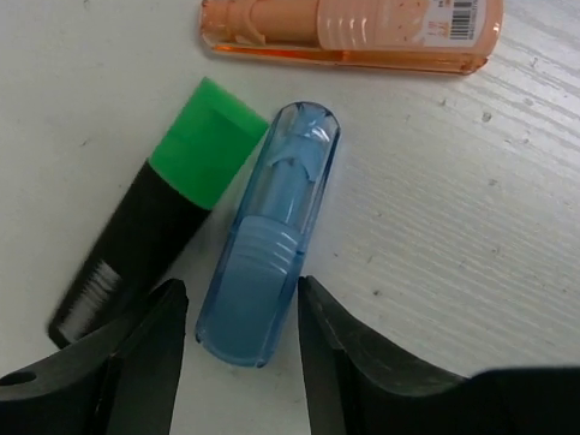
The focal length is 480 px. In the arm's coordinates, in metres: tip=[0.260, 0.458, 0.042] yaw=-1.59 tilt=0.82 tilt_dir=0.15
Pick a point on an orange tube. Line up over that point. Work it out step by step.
Orange tube: at (352, 12)
Going straight down, the gripper lands at: (241, 287)
Error right in the picture ≈ 0.034 m
Error up in the picture ≈ 0.079 m
Picture right, in the arm's axes = (cos(yaw), sin(yaw)) = (cos(-1.59), sin(-1.59)) = (-0.019, -1.000)
Picture up, in the arm's axes = (-sin(yaw), cos(yaw)) = (1.000, -0.019)
Move = error right × picture right + error up × picture up = 0.034 × (-0.019, -1.000) + 0.079 × (1.000, -0.019) = (0.078, -0.036) m
Goal = tip + move = (0.260, 0.458) + (0.078, -0.036) = (0.338, 0.422) m
Length of the move = √(0.078² + (-0.036)²) = 0.086 m
Lined up to begin with (within 0.02 m)? 0.086 ≥ 0.02, so no
